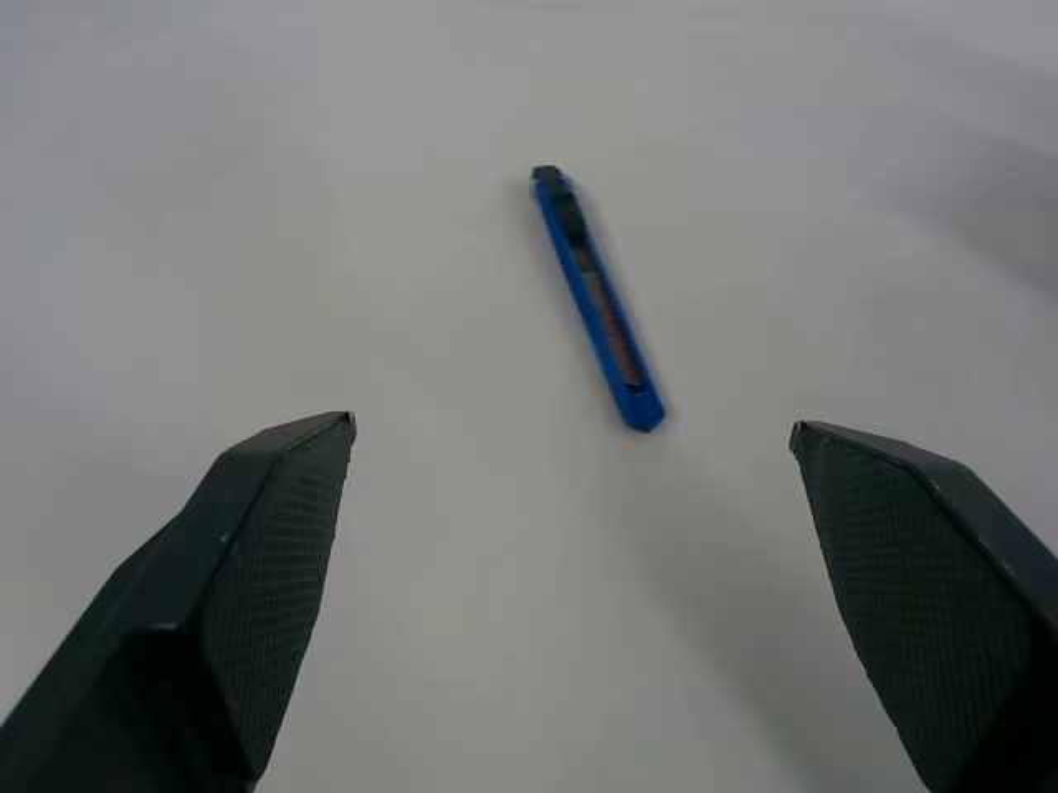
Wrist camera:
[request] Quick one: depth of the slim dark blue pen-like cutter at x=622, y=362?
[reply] 18.6 cm.
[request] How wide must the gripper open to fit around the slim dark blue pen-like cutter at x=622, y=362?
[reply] 1.3 cm.
